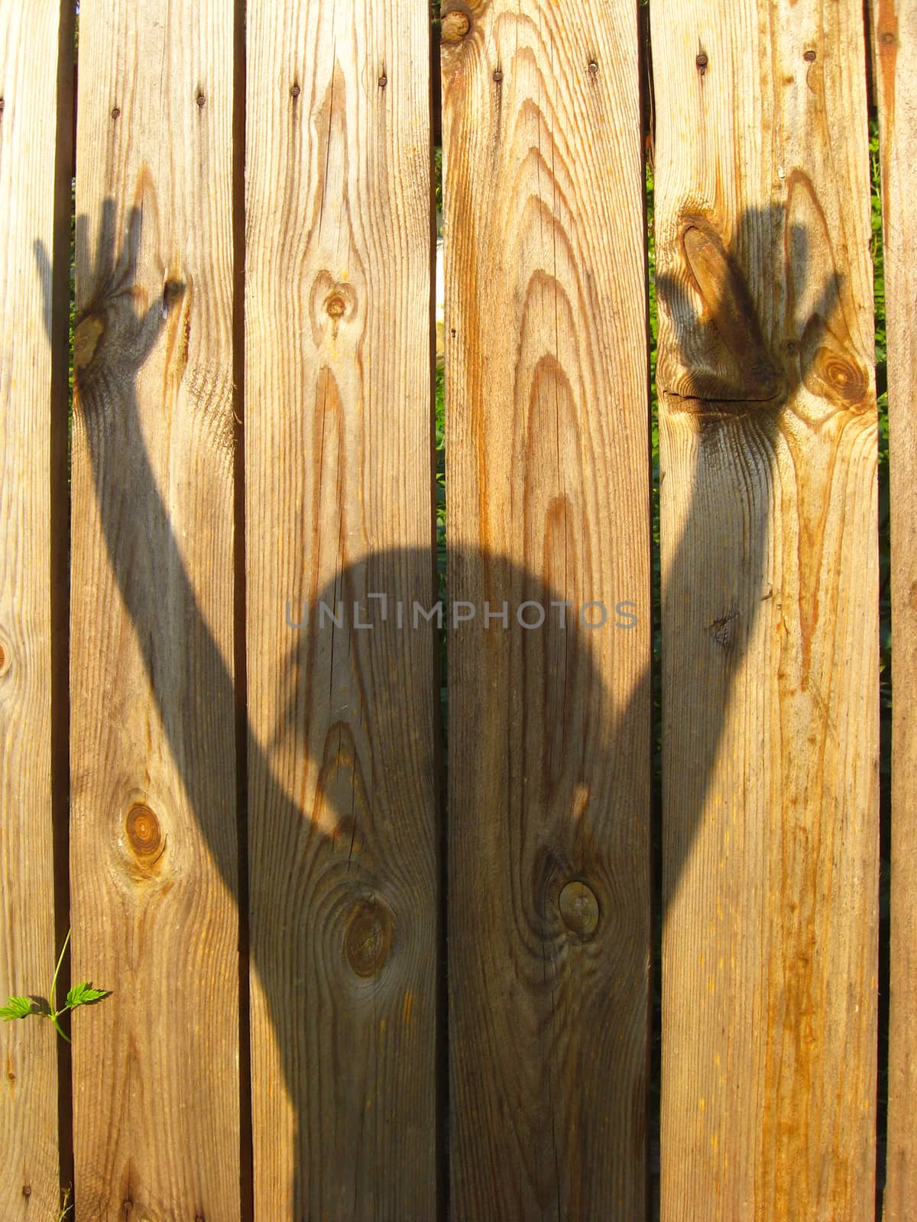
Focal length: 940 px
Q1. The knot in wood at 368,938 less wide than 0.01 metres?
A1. no

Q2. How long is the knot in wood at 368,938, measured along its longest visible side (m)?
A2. 0.052

